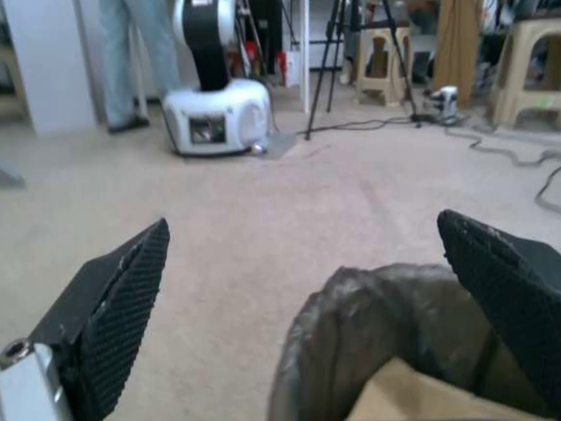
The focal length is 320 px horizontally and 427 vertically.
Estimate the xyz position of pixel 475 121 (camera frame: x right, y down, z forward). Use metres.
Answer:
(1.188, -0.408, 1.947)

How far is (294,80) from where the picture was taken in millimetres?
3398

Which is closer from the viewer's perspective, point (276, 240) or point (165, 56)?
point (276, 240)

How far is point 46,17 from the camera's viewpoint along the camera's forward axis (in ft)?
5.988

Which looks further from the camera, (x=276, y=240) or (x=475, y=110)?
(x=475, y=110)

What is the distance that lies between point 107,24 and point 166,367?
5.925 ft

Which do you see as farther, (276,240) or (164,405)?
(276,240)

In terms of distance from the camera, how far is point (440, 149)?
1555 millimetres

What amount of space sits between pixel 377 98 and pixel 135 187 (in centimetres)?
206.7

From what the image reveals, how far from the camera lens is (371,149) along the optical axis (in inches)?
61.91

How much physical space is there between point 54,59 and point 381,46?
7.307 ft

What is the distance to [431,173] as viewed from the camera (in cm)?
128.2

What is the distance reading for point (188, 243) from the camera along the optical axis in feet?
2.934

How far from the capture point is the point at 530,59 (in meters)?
1.794

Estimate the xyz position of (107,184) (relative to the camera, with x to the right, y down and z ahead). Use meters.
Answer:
(-0.707, -0.080, 1.281)

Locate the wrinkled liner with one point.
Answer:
(354, 338)

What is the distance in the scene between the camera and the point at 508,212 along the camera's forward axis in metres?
0.988

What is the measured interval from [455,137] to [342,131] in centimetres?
59.4
